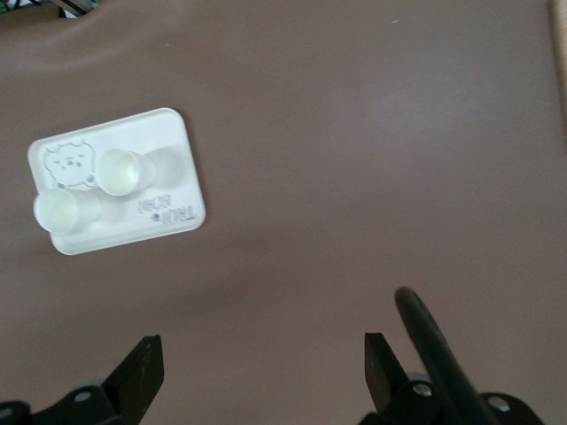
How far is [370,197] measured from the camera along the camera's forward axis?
1.925ft

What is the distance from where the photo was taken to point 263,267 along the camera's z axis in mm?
623

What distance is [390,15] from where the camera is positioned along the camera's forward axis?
547 millimetres

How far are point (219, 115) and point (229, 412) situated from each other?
565mm

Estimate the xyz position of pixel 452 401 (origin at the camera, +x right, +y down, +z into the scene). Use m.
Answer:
(0.046, 0.052, 0.093)

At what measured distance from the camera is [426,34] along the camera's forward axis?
54.5 centimetres

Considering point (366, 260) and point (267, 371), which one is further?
point (267, 371)

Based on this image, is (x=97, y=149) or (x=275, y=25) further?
(x=97, y=149)

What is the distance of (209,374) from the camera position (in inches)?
26.04

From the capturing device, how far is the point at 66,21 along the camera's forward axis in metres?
0.602

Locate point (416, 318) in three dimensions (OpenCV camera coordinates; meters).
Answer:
(0.048, 0.038, 0.124)

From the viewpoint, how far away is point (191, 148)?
0.610 metres

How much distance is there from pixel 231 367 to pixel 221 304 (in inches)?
4.99

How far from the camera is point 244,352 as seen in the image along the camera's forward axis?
648mm

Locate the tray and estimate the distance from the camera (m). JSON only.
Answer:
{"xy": [178, 150], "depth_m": 0.609}

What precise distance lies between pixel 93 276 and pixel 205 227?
252 mm

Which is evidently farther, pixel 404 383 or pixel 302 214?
pixel 302 214

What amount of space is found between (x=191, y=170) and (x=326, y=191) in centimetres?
24.2
